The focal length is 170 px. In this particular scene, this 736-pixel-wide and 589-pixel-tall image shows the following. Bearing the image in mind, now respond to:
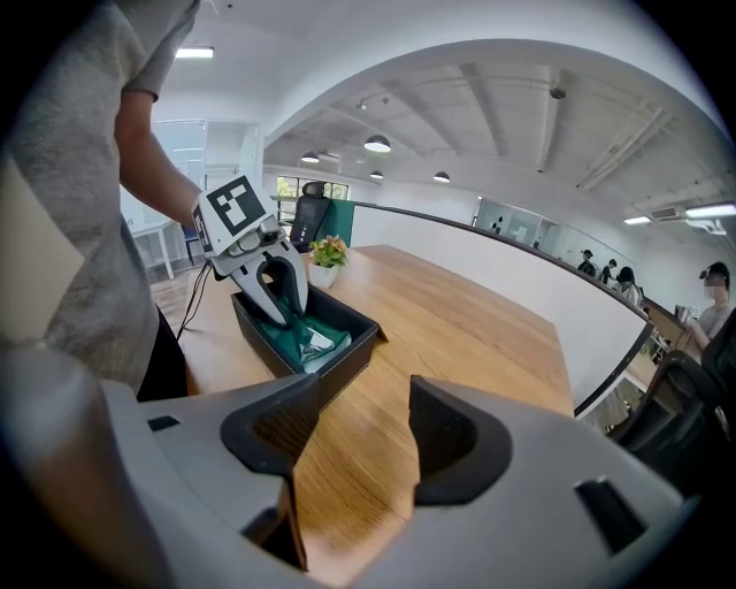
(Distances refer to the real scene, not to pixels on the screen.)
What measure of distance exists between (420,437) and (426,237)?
983 millimetres

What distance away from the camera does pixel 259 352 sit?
0.23 metres

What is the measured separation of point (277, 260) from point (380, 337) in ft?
0.77

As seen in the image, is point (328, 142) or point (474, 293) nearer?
point (474, 293)

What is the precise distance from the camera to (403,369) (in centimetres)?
29.0

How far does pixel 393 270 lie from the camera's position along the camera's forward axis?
2.360 feet

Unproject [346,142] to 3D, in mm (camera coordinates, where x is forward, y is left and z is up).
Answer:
(4269, 690, 4515)

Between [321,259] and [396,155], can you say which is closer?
[321,259]

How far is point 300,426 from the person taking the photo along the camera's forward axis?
0.248 feet

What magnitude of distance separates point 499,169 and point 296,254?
6368 millimetres

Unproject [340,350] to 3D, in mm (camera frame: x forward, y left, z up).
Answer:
(215, 37, -75)

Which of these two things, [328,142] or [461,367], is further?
[328,142]

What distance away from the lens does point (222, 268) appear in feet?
0.55

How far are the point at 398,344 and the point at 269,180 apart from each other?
5712mm

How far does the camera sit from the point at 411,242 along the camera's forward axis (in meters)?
1.01

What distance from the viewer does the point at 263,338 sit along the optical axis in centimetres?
18.9

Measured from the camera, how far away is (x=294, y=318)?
23.3cm
